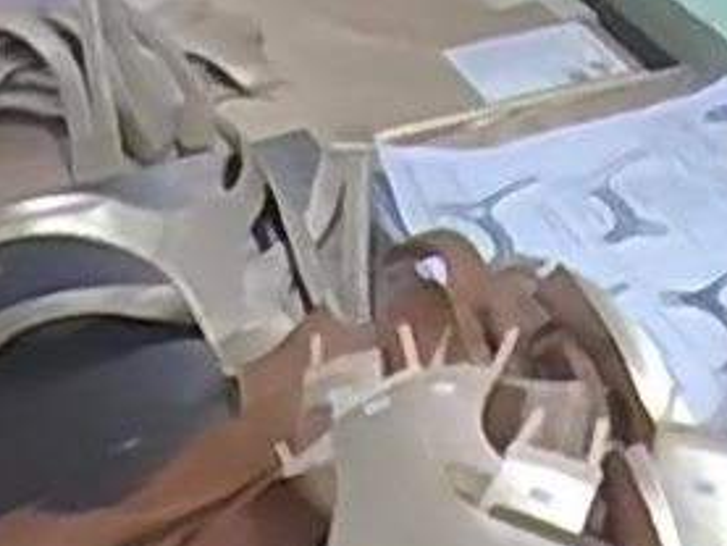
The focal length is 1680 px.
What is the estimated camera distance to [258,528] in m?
0.498

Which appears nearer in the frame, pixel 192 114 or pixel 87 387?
pixel 87 387

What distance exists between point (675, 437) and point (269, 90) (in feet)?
1.665

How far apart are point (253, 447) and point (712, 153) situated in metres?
0.385

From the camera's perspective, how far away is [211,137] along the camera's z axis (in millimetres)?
864

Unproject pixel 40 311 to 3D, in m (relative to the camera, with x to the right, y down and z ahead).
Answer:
(-0.138, 0.016, 0.730)

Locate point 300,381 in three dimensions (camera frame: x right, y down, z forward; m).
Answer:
(-0.020, 0.036, 0.556)

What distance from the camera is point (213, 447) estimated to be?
1.809 feet

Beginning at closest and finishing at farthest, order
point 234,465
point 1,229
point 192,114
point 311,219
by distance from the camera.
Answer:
point 234,465
point 1,229
point 311,219
point 192,114

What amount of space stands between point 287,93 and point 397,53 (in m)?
0.067

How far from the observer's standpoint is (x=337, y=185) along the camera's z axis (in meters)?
0.810

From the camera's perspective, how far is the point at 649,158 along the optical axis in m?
0.844

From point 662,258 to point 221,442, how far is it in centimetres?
28.3

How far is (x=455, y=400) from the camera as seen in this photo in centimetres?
49.7

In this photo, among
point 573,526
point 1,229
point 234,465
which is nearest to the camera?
point 573,526

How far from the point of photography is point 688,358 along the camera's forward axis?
2.294 feet

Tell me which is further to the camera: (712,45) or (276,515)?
(712,45)

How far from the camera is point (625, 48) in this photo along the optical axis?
38.24 inches

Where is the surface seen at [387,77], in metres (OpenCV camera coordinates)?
(0.013, -0.112, 0.962)

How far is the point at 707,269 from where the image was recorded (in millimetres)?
755

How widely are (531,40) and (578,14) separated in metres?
0.046

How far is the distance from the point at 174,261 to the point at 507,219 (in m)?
0.179

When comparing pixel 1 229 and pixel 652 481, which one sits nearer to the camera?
pixel 652 481
